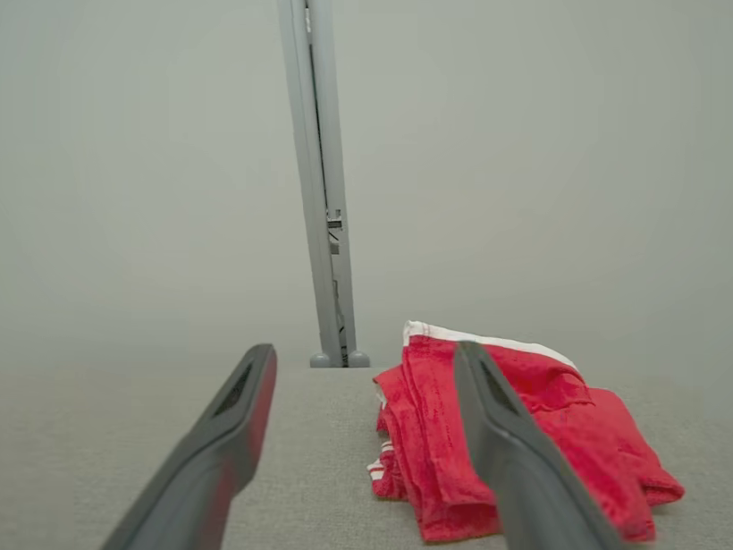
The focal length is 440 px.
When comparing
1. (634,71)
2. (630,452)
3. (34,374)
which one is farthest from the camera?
(634,71)

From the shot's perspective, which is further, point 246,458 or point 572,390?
point 572,390

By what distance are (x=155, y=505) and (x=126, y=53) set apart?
80.5 centimetres

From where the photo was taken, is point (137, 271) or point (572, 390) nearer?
point (572, 390)

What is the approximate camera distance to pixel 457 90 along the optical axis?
67.7 cm

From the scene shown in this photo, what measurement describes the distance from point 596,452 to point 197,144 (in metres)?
0.694

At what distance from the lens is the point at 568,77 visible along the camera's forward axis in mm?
653

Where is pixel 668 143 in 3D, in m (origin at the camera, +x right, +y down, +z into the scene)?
(0.439, -0.191, 0.660)

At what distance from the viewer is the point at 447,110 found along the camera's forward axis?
2.248 feet

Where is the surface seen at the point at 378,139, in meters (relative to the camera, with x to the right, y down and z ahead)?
(0.018, -0.209, 0.710)

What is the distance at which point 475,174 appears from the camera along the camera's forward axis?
70.7 cm

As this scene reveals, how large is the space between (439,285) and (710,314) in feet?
1.465

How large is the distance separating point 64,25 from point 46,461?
0.651 metres

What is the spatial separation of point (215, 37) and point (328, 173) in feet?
0.826

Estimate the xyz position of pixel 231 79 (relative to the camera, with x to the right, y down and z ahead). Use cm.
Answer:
(-20.6, -29.6, 69.3)

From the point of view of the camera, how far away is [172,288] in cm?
79.8

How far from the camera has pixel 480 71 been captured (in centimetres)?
66.5

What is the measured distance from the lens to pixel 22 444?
0.393 meters

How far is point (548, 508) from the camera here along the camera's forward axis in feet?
0.206

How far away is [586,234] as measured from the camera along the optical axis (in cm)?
71.2

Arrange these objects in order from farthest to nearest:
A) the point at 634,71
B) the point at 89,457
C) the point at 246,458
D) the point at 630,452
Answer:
the point at 634,71 > the point at 89,457 > the point at 630,452 > the point at 246,458

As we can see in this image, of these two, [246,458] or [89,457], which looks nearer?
[246,458]

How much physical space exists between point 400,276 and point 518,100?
321 millimetres
